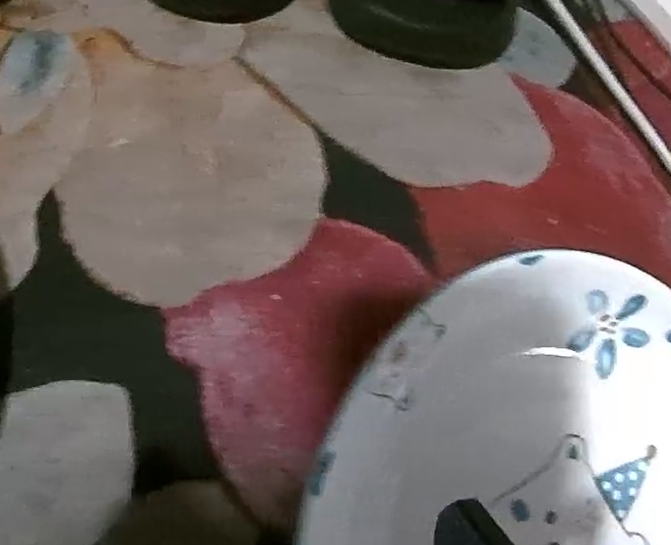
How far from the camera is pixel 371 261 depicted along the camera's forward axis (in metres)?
0.204

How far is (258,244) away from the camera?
0.202 meters

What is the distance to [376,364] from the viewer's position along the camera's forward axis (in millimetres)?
147

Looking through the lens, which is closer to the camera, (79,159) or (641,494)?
(641,494)

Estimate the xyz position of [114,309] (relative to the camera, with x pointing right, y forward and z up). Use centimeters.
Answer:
(-7.8, 18.5, -1.2)

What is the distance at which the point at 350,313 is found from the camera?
0.195 m

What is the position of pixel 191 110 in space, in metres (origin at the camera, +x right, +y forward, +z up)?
(-0.058, 0.225, 0.070)

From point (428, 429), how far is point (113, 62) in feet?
0.682

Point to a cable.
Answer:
(656, 142)

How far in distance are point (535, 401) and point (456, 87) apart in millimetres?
145

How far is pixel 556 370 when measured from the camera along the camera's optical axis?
18.7 centimetres

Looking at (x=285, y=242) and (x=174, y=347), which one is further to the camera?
(x=285, y=242)

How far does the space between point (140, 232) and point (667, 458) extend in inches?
8.73

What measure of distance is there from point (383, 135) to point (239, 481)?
0.148 meters

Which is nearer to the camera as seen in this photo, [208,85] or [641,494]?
[641,494]

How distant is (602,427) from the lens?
18.2cm

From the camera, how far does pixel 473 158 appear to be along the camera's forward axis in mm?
232

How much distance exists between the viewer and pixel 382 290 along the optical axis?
0.200m
